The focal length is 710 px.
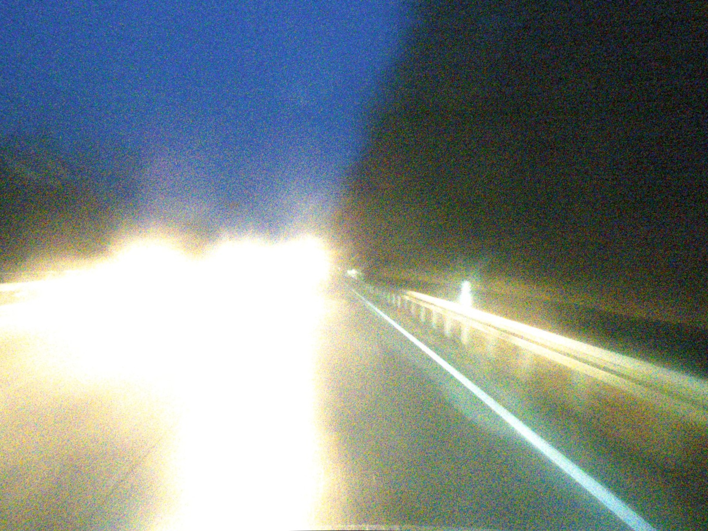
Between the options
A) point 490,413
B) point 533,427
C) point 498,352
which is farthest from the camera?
point 498,352

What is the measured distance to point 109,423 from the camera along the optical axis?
22.7 ft

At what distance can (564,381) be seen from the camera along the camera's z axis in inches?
362

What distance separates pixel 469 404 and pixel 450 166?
3053cm

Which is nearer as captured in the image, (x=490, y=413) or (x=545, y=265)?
(x=490, y=413)

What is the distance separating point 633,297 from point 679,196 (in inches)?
143

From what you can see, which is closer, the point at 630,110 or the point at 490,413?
the point at 490,413

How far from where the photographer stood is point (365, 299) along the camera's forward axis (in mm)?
31370

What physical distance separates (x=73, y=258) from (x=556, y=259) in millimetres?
10961

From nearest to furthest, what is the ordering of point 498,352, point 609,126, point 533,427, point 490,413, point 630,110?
point 533,427 → point 490,413 → point 498,352 → point 630,110 → point 609,126

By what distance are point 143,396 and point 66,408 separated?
925mm

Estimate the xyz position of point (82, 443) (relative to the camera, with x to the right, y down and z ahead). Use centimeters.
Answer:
(-235, 146, 614)

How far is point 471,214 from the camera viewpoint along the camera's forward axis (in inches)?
1267

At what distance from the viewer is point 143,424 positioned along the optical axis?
6.68 metres

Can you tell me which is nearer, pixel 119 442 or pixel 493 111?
pixel 119 442

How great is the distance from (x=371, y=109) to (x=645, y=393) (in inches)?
1231

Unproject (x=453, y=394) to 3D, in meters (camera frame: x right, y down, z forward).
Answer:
(1.20, 1.48, 8.62)

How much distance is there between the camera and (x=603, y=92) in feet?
63.5

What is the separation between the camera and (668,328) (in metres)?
9.04

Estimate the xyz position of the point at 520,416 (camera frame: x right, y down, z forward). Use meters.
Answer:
(1.70, 1.47, 7.30)

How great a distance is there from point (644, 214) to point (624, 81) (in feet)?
8.62

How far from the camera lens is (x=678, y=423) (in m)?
5.69

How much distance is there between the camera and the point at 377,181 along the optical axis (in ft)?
158
